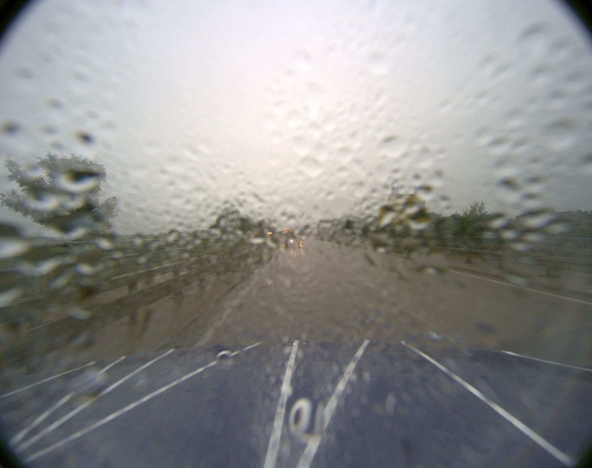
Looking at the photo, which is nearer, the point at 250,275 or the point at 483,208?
the point at 250,275

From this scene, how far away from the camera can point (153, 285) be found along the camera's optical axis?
3.97 meters

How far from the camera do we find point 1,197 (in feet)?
29.5

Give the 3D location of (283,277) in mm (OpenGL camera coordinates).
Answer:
(-518, -1595, -8059)

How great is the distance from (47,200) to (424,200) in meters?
22.8

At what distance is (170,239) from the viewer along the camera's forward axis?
54.8 ft

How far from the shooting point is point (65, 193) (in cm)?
880

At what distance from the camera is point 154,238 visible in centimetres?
1517

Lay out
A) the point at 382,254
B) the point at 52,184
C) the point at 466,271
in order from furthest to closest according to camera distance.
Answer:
the point at 382,254 > the point at 52,184 > the point at 466,271

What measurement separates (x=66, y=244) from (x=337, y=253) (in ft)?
53.3

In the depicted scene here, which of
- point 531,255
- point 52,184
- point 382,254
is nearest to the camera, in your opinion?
point 531,255

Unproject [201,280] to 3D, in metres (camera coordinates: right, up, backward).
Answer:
(-2.53, -1.17, -5.46)

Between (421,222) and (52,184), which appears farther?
(421,222)

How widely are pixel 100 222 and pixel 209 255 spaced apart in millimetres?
5883

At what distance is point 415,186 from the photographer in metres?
16.7

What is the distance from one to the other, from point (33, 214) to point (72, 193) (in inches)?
84.2

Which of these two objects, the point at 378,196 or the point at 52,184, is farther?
the point at 378,196

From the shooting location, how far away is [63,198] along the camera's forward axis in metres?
8.99

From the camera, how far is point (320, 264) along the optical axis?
37.5 feet

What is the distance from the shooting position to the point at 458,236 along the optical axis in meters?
18.5

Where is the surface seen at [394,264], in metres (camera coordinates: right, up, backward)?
(4.95, -1.43, -10.58)

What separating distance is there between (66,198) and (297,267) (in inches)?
416

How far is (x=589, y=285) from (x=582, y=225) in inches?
340
